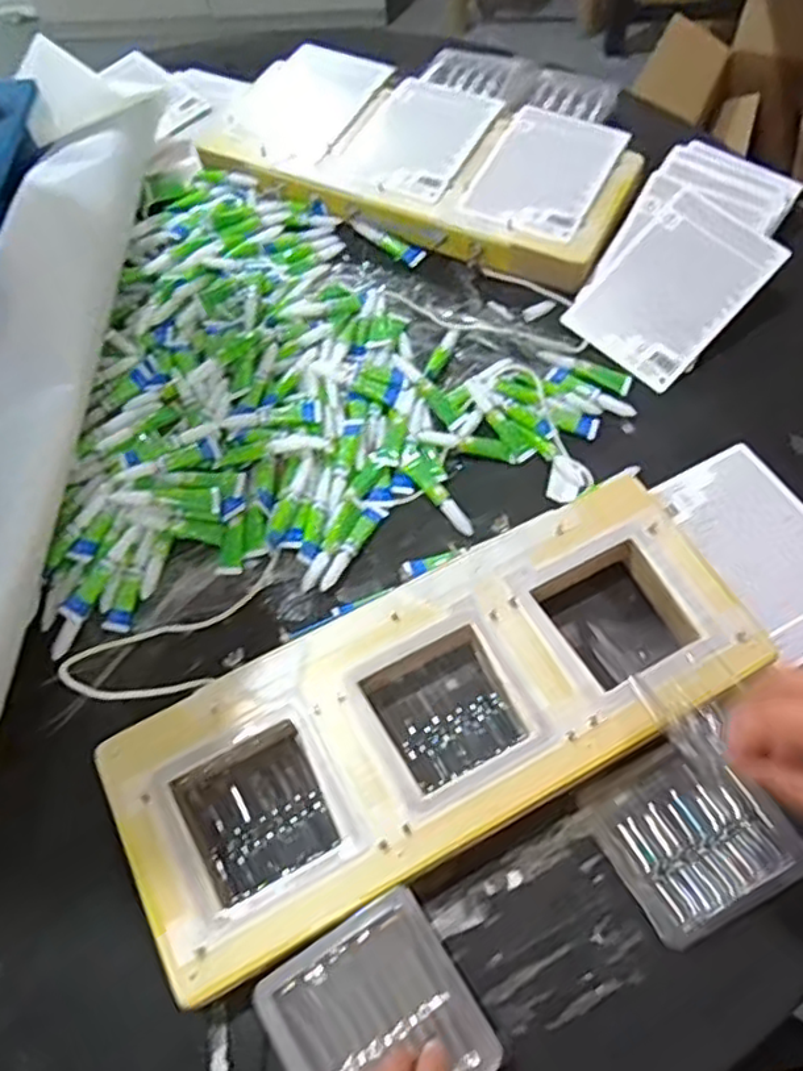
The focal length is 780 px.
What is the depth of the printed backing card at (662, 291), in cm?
69.8
